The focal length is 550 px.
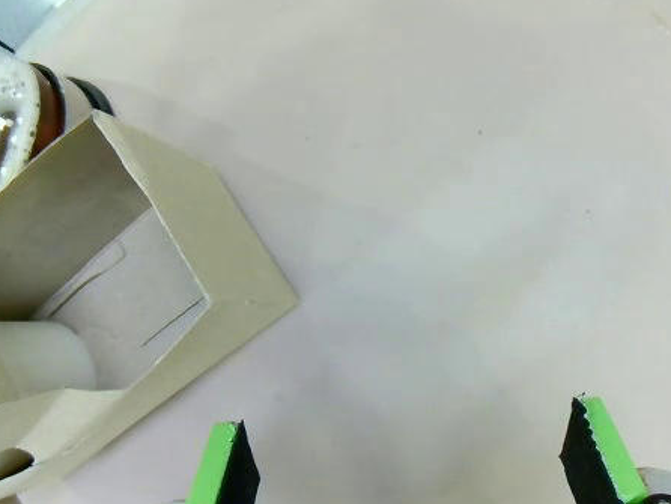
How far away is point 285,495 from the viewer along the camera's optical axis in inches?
9.40

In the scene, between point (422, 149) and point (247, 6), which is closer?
point (422, 149)

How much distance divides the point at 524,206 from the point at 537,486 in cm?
12.5

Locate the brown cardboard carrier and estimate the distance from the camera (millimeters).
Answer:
[63,328], 268 millimeters

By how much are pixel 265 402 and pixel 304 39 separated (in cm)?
17.9

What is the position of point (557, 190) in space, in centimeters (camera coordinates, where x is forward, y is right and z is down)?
(22.8, 9.8, -2.9)

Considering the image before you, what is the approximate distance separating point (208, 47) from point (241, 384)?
17.6 centimetres

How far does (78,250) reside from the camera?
260mm

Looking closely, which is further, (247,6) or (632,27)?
(247,6)

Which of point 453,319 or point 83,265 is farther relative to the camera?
point 83,265

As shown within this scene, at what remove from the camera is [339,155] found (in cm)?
25.2

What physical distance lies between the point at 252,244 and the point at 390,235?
0.201ft

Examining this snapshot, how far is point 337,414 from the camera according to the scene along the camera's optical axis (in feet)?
0.781

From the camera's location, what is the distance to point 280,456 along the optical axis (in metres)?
0.241

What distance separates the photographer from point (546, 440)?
216 mm

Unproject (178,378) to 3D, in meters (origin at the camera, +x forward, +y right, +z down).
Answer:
(0.219, -0.067, 0.052)

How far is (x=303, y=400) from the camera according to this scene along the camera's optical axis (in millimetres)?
242

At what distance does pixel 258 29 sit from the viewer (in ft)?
0.887
